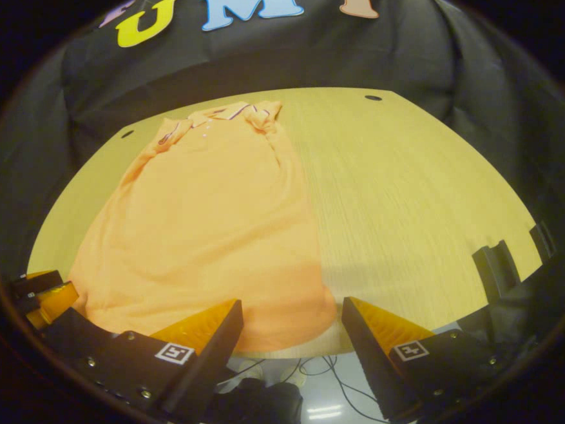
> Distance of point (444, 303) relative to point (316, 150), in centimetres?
29.5 cm
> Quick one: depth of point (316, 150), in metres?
0.312 m
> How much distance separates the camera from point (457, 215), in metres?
0.197 m
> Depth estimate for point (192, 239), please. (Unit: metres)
0.214 m
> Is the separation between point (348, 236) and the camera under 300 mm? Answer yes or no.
yes
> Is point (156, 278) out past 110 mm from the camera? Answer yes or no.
yes
